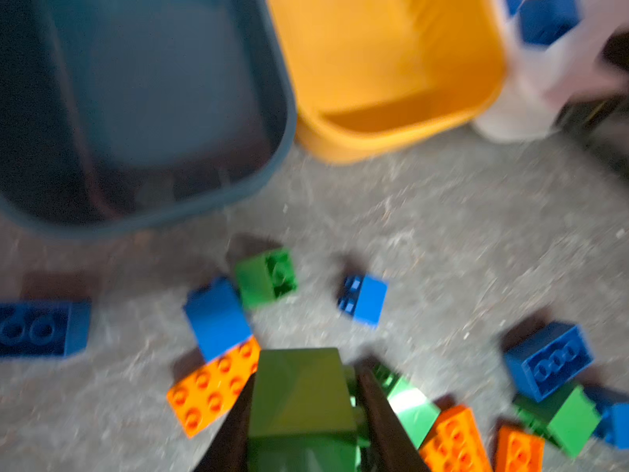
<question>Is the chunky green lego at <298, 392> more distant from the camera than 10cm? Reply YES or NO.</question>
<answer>NO</answer>
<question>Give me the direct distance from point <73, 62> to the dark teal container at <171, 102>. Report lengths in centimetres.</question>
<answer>7</answer>
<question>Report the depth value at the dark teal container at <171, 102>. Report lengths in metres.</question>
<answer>0.20</answer>
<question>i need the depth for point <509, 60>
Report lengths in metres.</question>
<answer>0.19</answer>
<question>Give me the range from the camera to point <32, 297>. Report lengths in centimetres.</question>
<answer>18</answer>
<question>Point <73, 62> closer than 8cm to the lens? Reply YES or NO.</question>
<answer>NO</answer>
